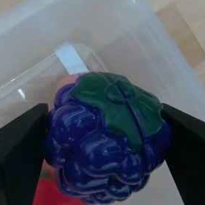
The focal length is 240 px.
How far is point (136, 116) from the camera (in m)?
0.082
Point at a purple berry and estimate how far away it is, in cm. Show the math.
Position in the image: (106, 133)
Endpoints: (47, 134), (165, 155)
Size in pixels = sqrt((165 - 47)^2 + (155 - 134)^2) = 120 px
True size: about 4.2 cm
Depth = focal length * true size / size in pixels = 240 * 4.2 / 120 = 8.4 cm
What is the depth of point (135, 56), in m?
0.166
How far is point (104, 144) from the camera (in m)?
0.075
